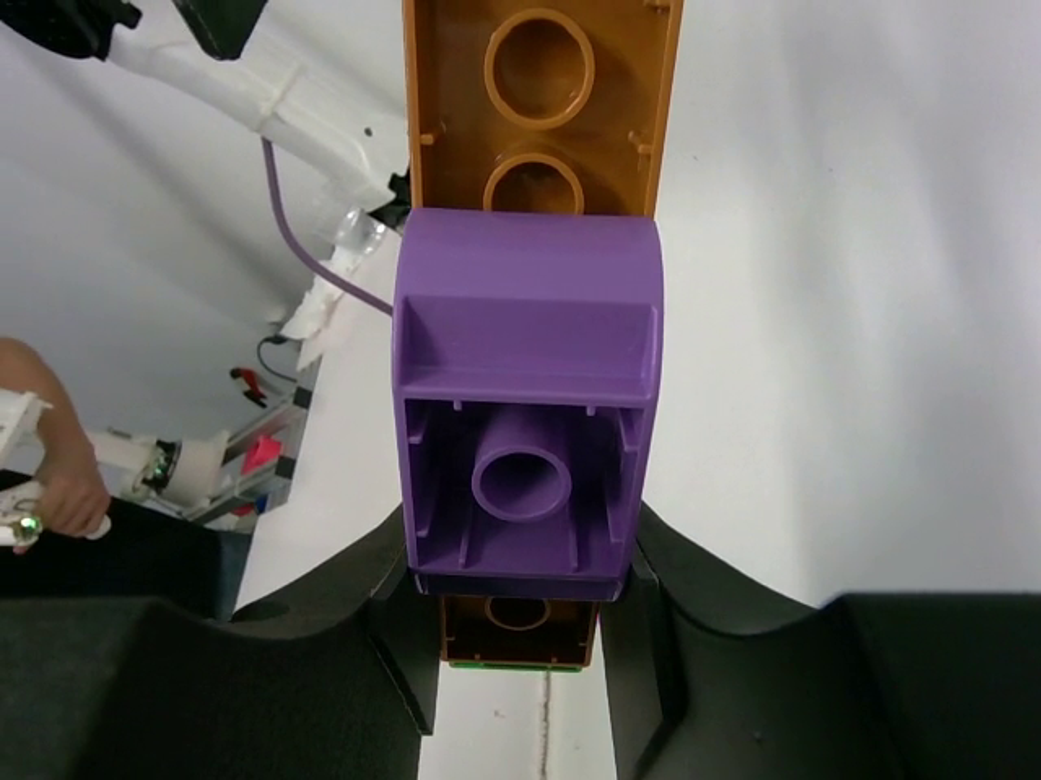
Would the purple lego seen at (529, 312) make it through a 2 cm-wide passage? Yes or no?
No
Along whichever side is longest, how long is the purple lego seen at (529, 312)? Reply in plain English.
The true length of the purple lego seen at (529, 312), not its pixel size, is 5.6 cm.
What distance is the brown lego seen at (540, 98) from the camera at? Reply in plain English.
The brown lego seen at (540, 98) has a depth from the camera of 8.9 cm.
